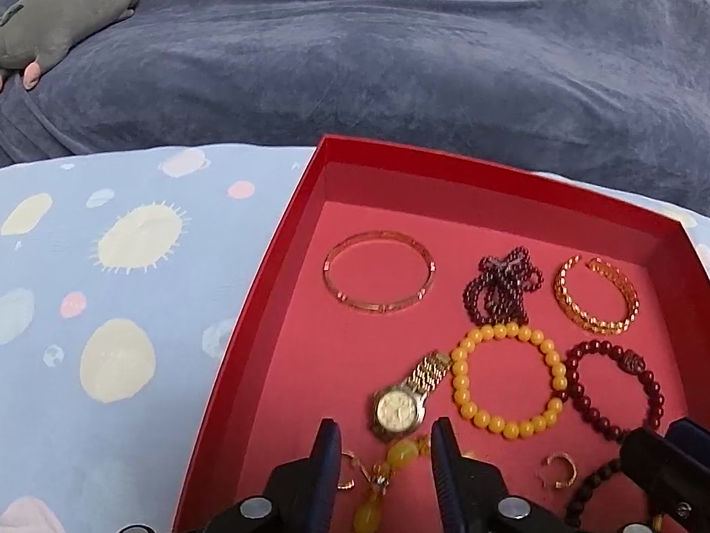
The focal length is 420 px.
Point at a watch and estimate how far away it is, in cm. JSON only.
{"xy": [396, 411], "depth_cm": 17.0}
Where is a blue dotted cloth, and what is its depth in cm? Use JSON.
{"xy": [38, 341], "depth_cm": 17.6}
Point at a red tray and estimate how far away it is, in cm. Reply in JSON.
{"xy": [303, 359], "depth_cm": 19.0}
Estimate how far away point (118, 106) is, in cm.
56.6
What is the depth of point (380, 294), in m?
0.22
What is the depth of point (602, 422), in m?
0.18
